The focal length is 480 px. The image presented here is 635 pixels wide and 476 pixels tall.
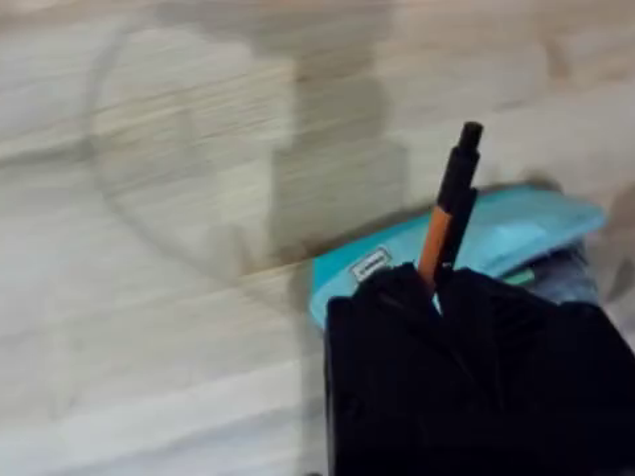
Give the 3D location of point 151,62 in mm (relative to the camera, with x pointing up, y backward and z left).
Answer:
(131, -362, 124)

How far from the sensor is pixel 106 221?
1.274 ft

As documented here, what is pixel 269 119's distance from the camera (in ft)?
1.255

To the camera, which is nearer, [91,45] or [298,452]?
[91,45]

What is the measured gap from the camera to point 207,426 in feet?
1.473

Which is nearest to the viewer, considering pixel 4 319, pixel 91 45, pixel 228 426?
pixel 91 45

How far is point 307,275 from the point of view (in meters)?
0.422

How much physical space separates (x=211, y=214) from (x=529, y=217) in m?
0.247

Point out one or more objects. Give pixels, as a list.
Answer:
- orange pen (449, 205)

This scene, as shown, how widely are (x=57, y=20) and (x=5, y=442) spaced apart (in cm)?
35.9

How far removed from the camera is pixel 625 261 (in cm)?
45.7

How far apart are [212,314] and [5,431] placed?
0.694ft

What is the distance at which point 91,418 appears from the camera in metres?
0.432

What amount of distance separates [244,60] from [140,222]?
153mm

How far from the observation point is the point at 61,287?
0.398 m

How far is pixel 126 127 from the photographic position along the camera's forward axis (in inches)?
14.63

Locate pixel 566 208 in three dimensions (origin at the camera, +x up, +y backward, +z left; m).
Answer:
(0.022, -0.359, -0.186)
